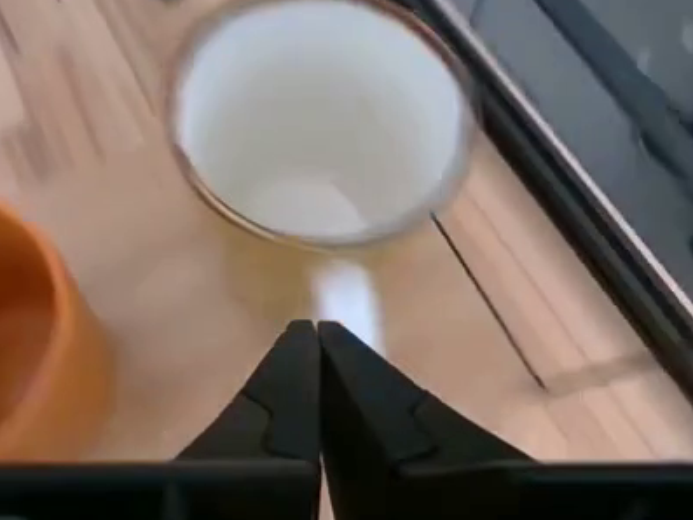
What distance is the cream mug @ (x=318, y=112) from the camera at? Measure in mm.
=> 184 millimetres or so.
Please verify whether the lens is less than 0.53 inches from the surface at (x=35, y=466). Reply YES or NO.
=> NO
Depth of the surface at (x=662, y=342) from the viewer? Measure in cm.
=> I'd say 34 centimetres.
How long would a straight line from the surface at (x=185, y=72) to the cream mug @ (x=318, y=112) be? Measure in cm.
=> Straight line: 4 centimetres.
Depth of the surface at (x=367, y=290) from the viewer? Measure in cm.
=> The depth is 28 centimetres.
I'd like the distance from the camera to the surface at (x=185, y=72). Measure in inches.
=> 7 inches from the camera.
